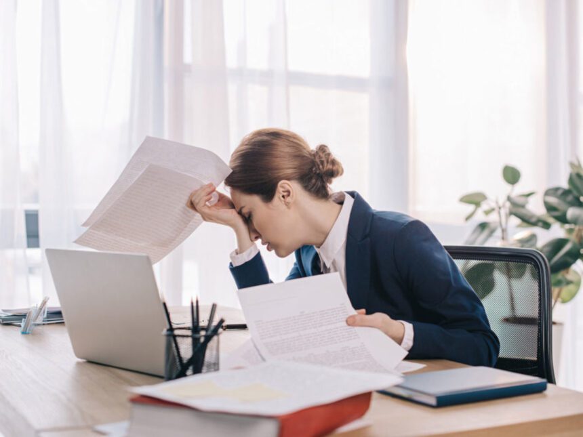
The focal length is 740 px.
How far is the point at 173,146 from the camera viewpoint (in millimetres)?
1232

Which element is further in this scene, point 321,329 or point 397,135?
point 397,135

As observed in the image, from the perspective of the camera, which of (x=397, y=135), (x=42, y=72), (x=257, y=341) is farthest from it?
(x=397, y=135)

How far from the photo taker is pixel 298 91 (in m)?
3.01

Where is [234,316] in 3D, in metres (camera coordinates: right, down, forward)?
(-0.13, 0.22, 1.65)

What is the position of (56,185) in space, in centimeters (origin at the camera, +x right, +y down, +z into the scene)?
(-82, -11, 259)

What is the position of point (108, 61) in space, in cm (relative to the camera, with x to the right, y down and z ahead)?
(-66, -57, 265)

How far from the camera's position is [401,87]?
3.21m

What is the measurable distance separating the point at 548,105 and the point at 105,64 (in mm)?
2039

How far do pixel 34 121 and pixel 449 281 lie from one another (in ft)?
5.92

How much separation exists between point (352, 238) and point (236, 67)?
1633 millimetres

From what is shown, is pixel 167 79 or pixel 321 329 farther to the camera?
pixel 167 79

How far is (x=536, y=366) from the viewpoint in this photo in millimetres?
1431

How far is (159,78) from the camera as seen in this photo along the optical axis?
2803 mm

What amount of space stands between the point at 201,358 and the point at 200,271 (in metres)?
1.96

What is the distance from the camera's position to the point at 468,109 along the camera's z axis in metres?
3.35

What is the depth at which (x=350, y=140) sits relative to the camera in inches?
124

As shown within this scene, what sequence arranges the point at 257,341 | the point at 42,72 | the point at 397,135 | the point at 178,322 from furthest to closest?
the point at 397,135
the point at 42,72
the point at 178,322
the point at 257,341

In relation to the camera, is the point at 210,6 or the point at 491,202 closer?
the point at 210,6

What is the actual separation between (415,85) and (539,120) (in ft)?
2.20

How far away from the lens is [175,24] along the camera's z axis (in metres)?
2.78

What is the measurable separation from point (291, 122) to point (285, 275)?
0.62 metres

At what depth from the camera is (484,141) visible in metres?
3.38
